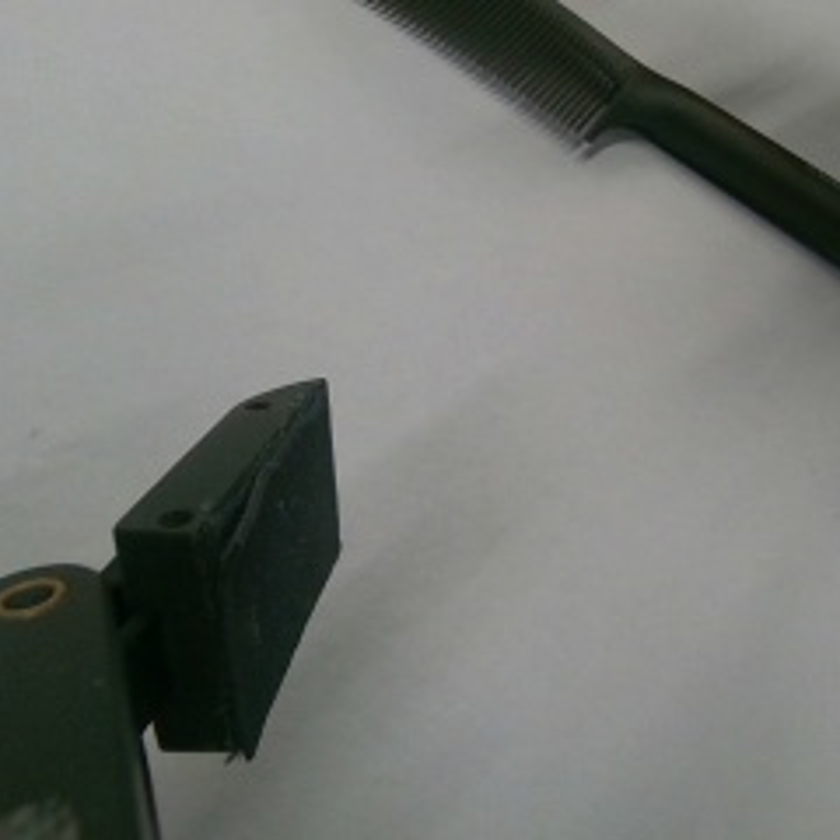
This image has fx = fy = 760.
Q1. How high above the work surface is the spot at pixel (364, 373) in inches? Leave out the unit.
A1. 0.0

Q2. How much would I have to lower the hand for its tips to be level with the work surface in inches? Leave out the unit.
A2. 2.1

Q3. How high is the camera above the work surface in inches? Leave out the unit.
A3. 5.5

